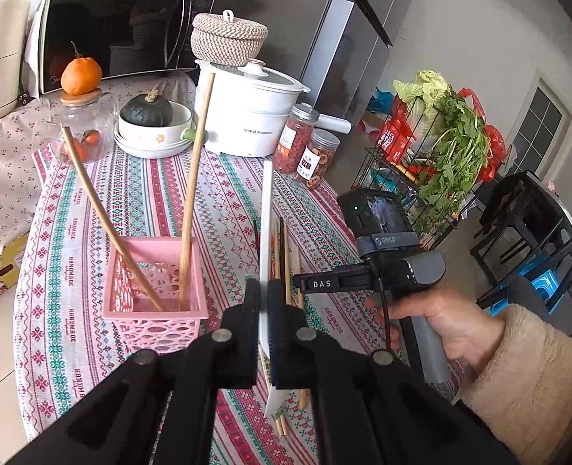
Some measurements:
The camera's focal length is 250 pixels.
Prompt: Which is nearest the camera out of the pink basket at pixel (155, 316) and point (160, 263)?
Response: pink basket at pixel (155, 316)

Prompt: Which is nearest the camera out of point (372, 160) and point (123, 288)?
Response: point (123, 288)

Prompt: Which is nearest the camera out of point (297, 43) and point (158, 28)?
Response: point (158, 28)

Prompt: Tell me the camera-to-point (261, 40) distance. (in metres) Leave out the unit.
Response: 0.419

